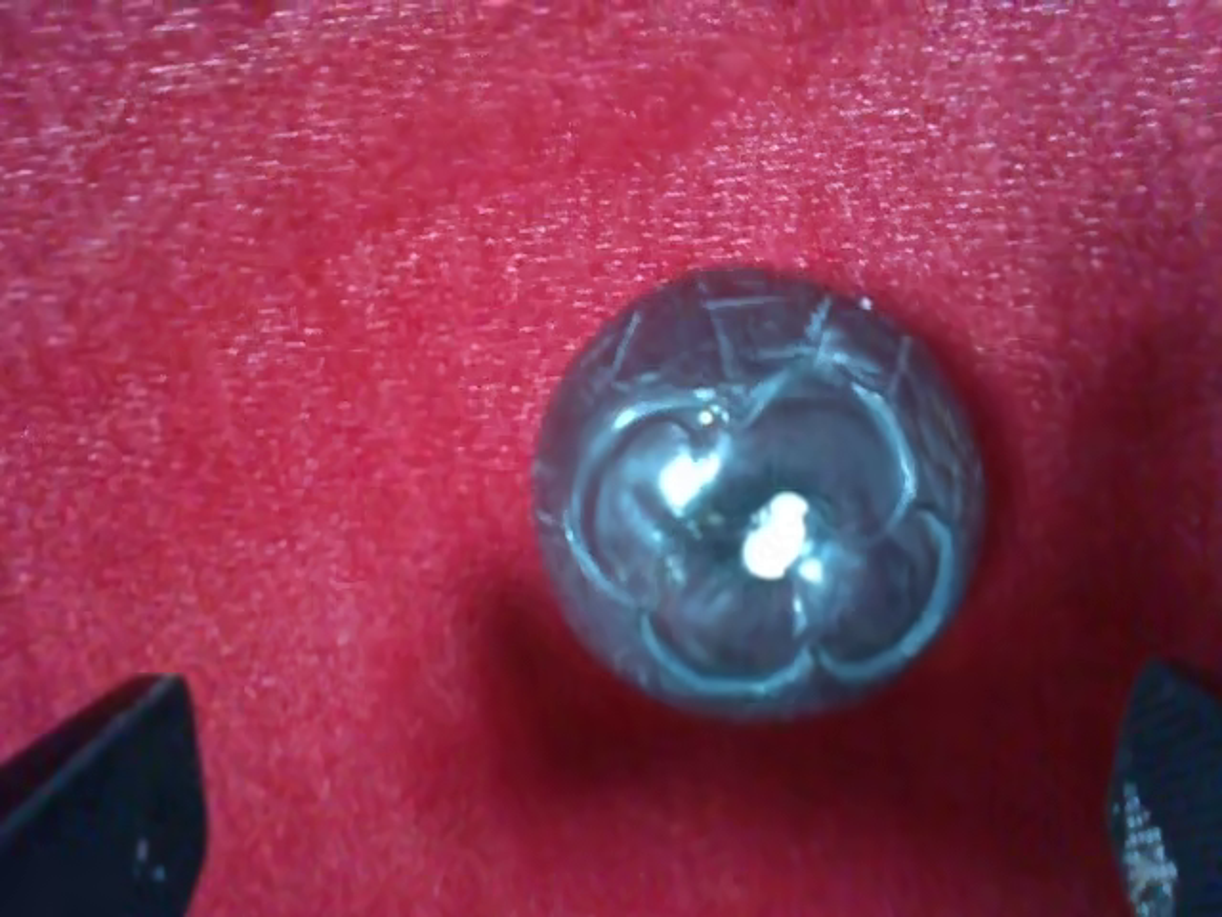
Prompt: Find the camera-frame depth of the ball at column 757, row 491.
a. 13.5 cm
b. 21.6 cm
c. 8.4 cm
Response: a

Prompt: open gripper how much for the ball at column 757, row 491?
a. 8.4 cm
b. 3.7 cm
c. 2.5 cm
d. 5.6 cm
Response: d

